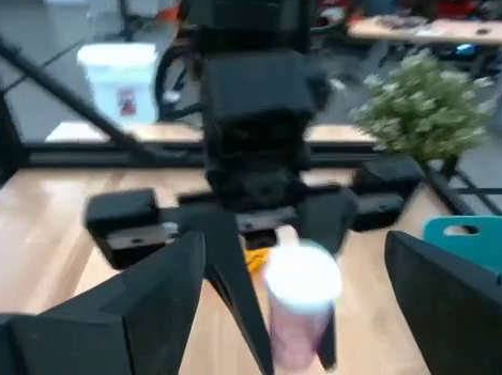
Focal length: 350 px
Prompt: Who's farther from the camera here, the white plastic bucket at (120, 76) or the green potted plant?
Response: the white plastic bucket

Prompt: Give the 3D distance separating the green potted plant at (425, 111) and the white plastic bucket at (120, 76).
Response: ~199.2 centimetres

